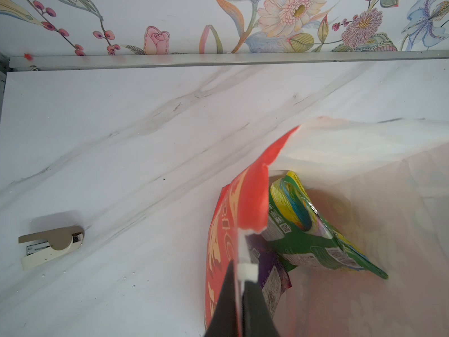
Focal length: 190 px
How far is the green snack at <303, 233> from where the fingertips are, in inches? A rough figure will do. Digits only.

4

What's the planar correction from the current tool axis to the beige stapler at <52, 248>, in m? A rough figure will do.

0.24 left, then 0.11 down

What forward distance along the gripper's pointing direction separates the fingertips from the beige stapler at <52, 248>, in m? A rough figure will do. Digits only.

0.11

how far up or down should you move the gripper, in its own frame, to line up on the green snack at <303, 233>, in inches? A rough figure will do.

2 down

